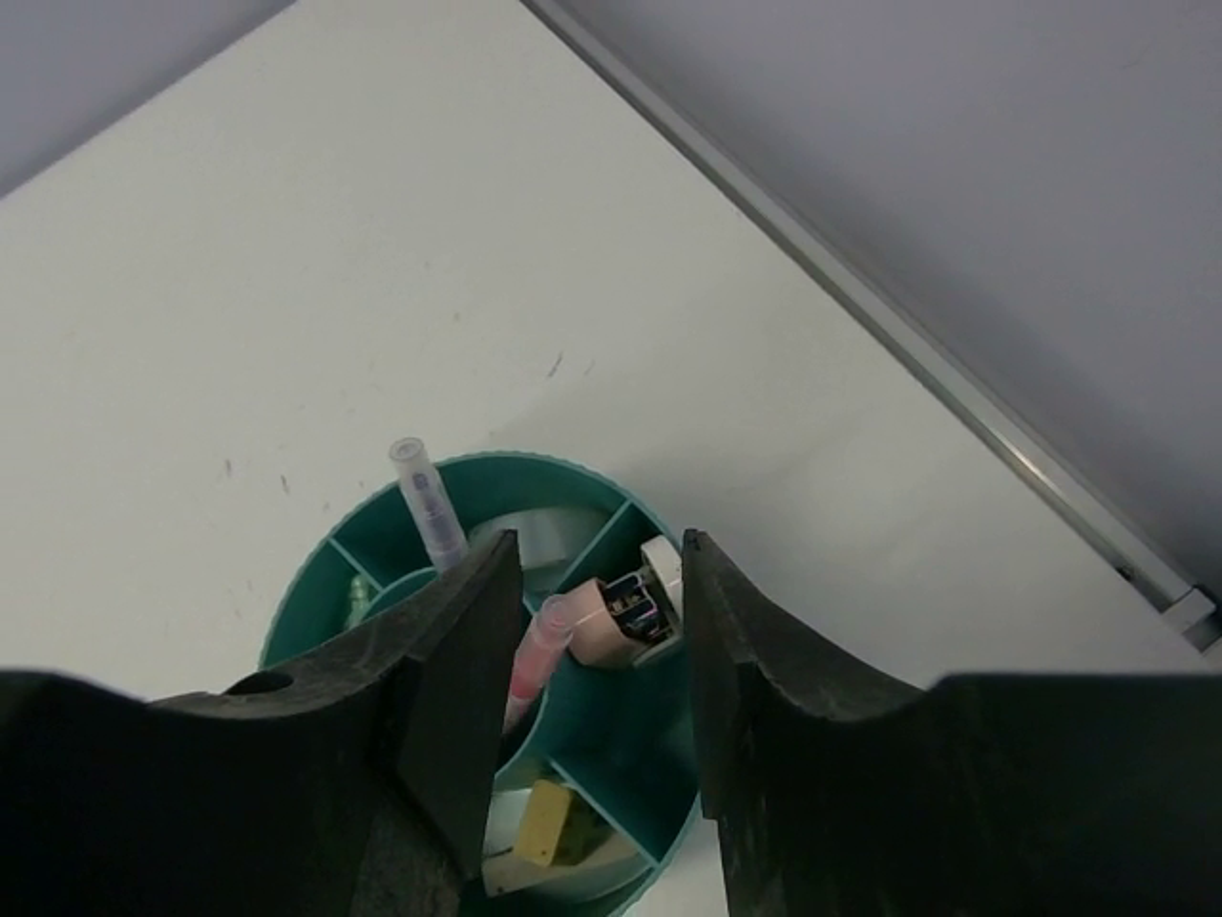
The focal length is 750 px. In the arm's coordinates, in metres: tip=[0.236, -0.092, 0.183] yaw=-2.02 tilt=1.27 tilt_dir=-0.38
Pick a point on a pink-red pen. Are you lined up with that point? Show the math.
Pink-red pen: pixel (539, 656)
Spot straight below the gripper: (666, 613)
Gap right in the image ≈ -0.031 m
Gap up in the image ≈ -0.014 m
Image right, in the arm's axes = (cos(yaw), sin(yaw)) = (cos(-2.02), sin(-2.02)) = (-0.434, -0.901)
Image up, in the arm's axes = (-sin(yaw), cos(yaw)) = (0.901, -0.434)
Move = gap right × image right + gap up × image up = -0.031 × (-0.434, -0.901) + (-0.014) × (0.901, -0.434) = (0.001, 0.034) m
Goal = tip + move = (0.236, -0.092) + (0.001, 0.034) = (0.237, -0.058) m
Distance to move = √(0.001² + 0.034²) = 0.034 m
Lined up (within 0.02 m)? 0.034 ≥ 0.02, so no
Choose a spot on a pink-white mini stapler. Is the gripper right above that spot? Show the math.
Pink-white mini stapler: pixel (634, 612)
Spot straight below the gripper: (666, 613)
Gap right in the image ≈ -0.009 m
Gap up in the image ≈ 0.000 m
Image right, in the arm's axes = (cos(yaw), sin(yaw)) = (cos(-2.02), sin(-2.02)) = (-0.434, -0.901)
Image up, in the arm's axes = (-sin(yaw), cos(yaw)) = (0.901, -0.434)
Move = gap right × image right + gap up × image up = -0.009 × (-0.434, -0.901) + 0.000 × (0.901, -0.434) = (0.004, 0.008) m
Goal = tip + move = (0.236, -0.092) + (0.004, 0.008) = (0.240, -0.084) m
Distance to move = √(0.004² + 0.008²) = 0.009 m
Lined up (within 0.02 m)? 0.009 < 0.02, so yes
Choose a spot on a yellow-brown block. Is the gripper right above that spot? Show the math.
Yellow-brown block: pixel (548, 824)
Spot straight below the gripper: (666, 613)
Gap right in the image ≈ -0.040 m
Gap up in the image ≈ -0.057 m
Image right, in the arm's axes = (cos(yaw), sin(yaw)) = (cos(-2.02), sin(-2.02)) = (-0.434, -0.901)
Image up, in the arm's axes = (-sin(yaw), cos(yaw)) = (0.901, -0.434)
Move = gap right × image right + gap up × image up = -0.040 × (-0.434, -0.901) + (-0.057) × (0.901, -0.434) = (-0.034, 0.061) m
Goal = tip + move = (0.236, -0.092) + (-0.034, 0.061) = (0.202, -0.031) m
Distance to move = √((-0.034)² + 0.061²) = 0.070 m
Lined up (within 0.02 m)? 0.070 ≥ 0.02, so no
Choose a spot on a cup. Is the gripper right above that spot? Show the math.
Cup: pixel (302, 598)
Spot straight below the gripper: (666, 613)
Gap right in the image ≈ -0.122 m
Gap up in the image ≈ 0.009 m
Image right, in the arm's axes = (cos(yaw), sin(yaw)) = (cos(-2.02), sin(-2.02)) = (-0.434, -0.901)
Image up, in the arm's axes = (-sin(yaw), cos(yaw)) = (0.901, -0.434)
Move = gap right × image right + gap up × image up = -0.122 × (-0.434, -0.901) + 0.009 × (0.901, -0.434) = (0.061, 0.106) m
Goal = tip + move = (0.236, -0.092) + (0.061, 0.106) = (0.297, 0.014) m
Distance to move = √(0.061² + 0.106²) = 0.122 m
Lined up (within 0.02 m)? 0.122 ≥ 0.02, so no
